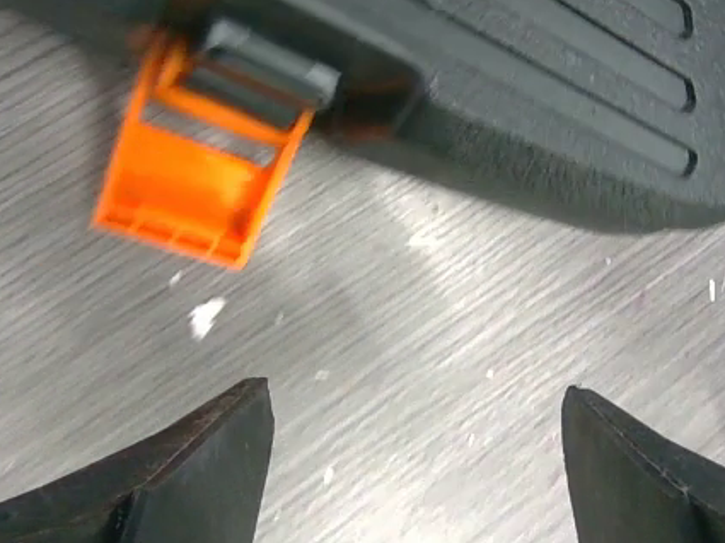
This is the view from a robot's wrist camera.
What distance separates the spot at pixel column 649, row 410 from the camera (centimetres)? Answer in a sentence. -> From where the picture was taken, the spot at pixel column 649, row 410 is about 24.5 centimetres away.
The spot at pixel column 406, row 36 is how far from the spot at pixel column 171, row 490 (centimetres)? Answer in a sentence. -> A straight line from the spot at pixel column 171, row 490 to the spot at pixel column 406, row 36 would be 7.9 centimetres long.
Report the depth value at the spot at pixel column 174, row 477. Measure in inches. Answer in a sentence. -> Measured from the camera, the spot at pixel column 174, row 477 is 3.6 inches away.
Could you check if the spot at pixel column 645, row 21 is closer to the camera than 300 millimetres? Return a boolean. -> True
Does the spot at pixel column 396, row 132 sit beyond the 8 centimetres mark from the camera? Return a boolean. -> True
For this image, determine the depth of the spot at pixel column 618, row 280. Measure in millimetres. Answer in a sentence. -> Relative to the camera, the spot at pixel column 618, row 280 sits at a depth of 226 millimetres.
